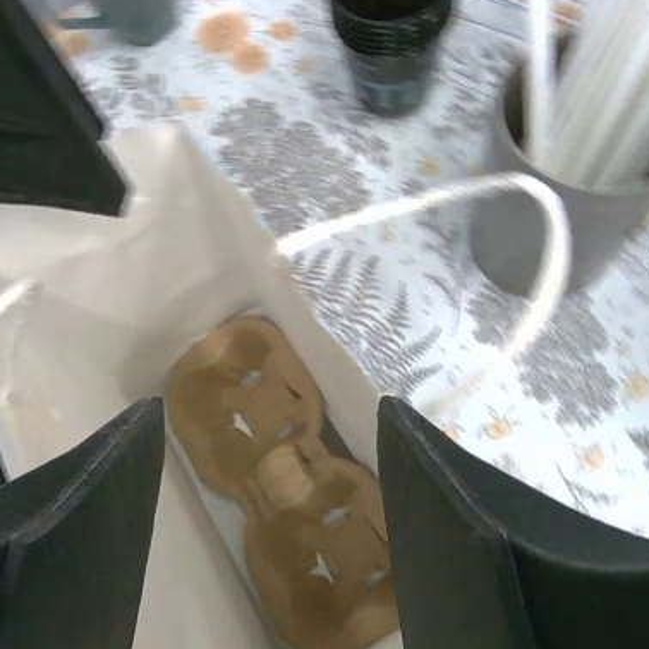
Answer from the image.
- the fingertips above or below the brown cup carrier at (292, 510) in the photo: above
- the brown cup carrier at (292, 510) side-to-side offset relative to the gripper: 0.5 in right
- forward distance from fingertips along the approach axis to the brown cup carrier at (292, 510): 4.1 in
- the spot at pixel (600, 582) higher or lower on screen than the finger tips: lower
